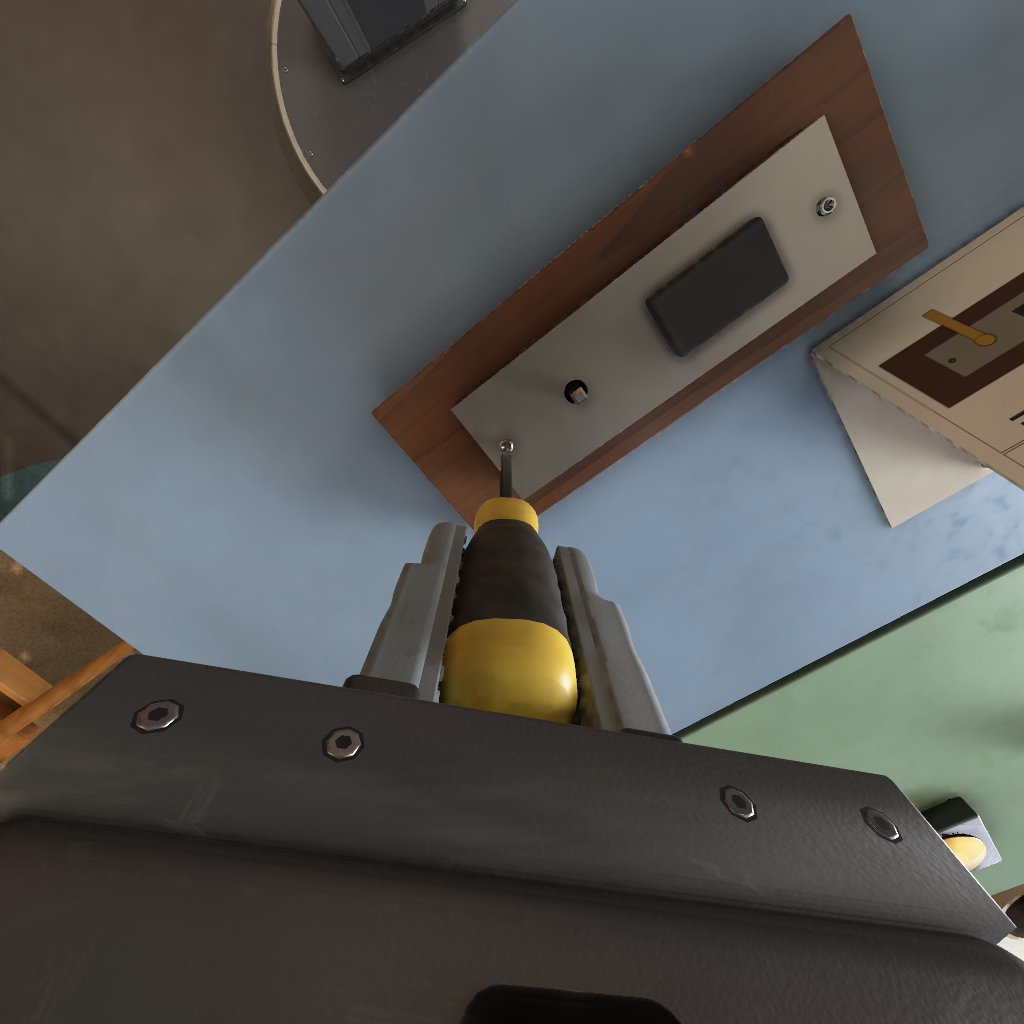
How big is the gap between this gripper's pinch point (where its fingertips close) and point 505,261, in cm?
26.6

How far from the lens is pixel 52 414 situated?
1190mm

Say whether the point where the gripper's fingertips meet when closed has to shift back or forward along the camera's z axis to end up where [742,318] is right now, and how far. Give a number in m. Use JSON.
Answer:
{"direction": "forward", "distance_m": 0.119}

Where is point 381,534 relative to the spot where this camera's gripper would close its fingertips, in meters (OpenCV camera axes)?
(-0.117, 0.004, 0.261)

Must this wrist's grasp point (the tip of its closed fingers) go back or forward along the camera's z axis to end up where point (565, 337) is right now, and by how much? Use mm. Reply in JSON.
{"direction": "forward", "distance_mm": 122}

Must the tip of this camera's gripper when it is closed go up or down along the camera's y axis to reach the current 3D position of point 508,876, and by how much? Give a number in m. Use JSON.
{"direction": "down", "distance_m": 0.021}

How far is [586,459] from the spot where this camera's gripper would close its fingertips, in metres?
0.207

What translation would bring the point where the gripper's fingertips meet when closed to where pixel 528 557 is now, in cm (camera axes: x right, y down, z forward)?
(0.7, -0.4, -2.7)

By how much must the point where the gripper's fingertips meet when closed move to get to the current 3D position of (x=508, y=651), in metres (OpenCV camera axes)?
(0.001, 0.011, -0.064)

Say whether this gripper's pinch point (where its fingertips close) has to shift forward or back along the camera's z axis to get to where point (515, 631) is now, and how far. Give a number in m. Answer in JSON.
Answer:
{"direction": "back", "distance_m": 0.059}

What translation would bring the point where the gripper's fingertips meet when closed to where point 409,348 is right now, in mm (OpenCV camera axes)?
(-77, -143, 200)

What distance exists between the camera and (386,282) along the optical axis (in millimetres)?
334

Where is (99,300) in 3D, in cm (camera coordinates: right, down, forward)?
(-98.9, -50.7, 108.8)

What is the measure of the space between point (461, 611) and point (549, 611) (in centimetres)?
2.0

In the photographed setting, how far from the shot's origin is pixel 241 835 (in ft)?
0.143

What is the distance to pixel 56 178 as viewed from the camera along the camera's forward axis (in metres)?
0.994

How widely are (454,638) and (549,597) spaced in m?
0.026

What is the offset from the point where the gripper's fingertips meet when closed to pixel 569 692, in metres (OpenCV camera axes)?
(0.013, 0.019, -0.063)

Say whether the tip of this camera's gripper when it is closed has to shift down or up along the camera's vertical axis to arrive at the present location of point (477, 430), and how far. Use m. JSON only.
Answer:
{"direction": "up", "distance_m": 0.069}

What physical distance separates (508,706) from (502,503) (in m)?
0.090
